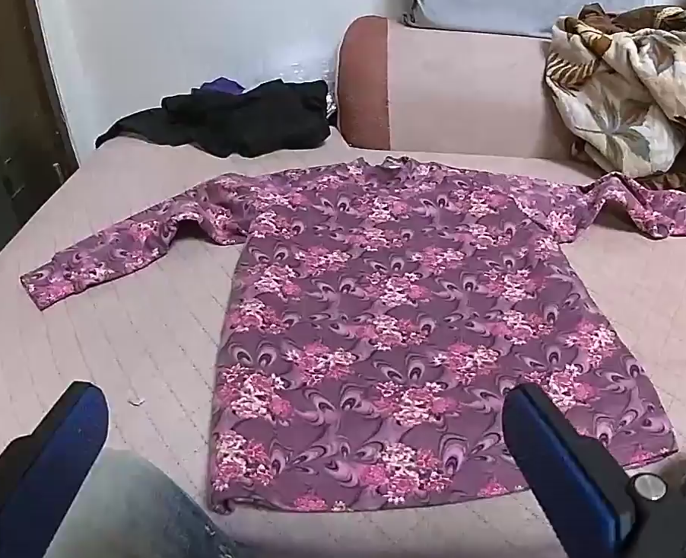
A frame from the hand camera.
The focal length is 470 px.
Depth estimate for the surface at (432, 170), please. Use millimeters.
Maybe 729 millimeters.
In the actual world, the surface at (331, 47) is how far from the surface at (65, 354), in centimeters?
About 89.7 centimeters.
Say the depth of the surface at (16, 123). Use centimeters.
94.2 centimeters.
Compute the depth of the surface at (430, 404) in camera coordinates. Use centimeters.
39.7 centimeters or so.
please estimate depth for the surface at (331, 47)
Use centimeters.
It's about 102.2 centimeters away.
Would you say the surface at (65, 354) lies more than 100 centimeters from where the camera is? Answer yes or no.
No
